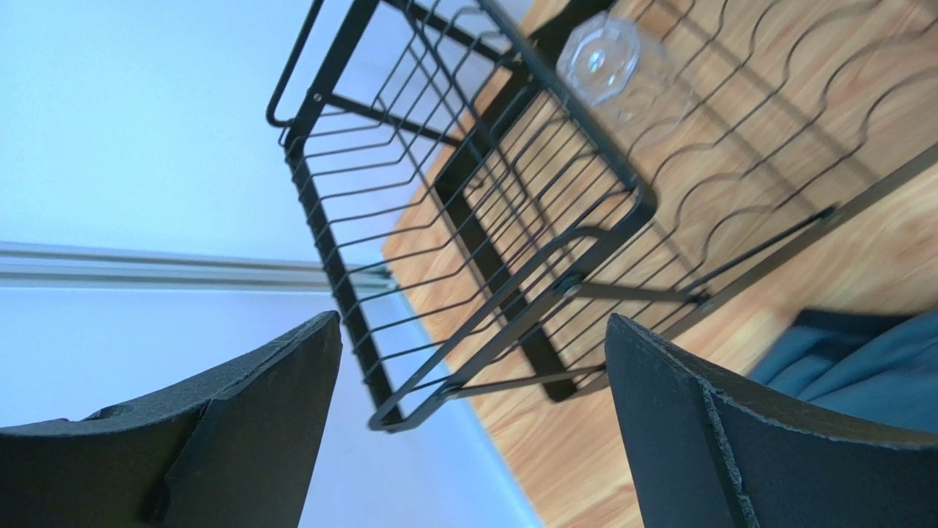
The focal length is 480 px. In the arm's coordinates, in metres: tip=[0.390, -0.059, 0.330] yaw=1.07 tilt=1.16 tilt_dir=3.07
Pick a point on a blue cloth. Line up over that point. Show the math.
Blue cloth: at (851, 361)
Where the gripper would land: (753, 327)
Offset right in the image ≈ 0.064 m
Offset up in the image ≈ -0.022 m
Image right, in the arm's axes = (cos(yaw), sin(yaw)) = (cos(1.07), sin(1.07)) = (0.480, 0.877)
Image up, in the arm's axes = (-sin(yaw), cos(yaw)) = (-0.877, 0.480)
Move = offset right × image right + offset up × image up = 0.064 × (0.480, 0.877) + (-0.022) × (-0.877, 0.480) = (0.050, 0.046) m
New position = tip + move = (0.390, -0.059) + (0.050, 0.046) = (0.440, -0.013) m
Length of the move = √(0.050² + 0.046²) = 0.068 m
Already lined up (within 0.02 m)? 0.068 ≥ 0.02, so no
